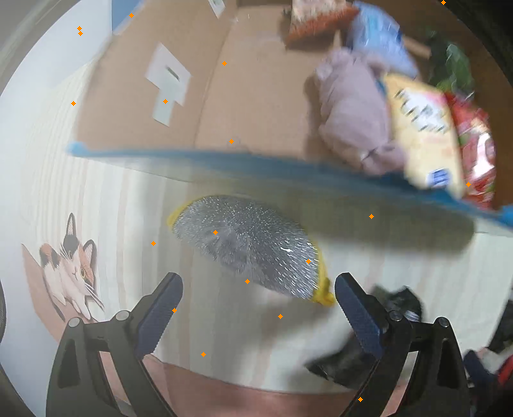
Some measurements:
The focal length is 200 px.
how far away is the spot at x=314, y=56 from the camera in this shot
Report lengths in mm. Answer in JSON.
{"estimate_mm": 136}

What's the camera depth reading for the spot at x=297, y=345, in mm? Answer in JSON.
{"estimate_mm": 146}

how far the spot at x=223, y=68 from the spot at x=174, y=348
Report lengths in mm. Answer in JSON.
{"estimate_mm": 289}

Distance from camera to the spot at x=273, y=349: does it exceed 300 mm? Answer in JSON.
{"estimate": false}

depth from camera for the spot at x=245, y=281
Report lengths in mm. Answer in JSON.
{"estimate_mm": 153}

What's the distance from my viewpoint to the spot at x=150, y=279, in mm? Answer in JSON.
{"estimate_mm": 163}

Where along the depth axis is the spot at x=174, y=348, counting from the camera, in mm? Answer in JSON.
{"estimate_mm": 163}

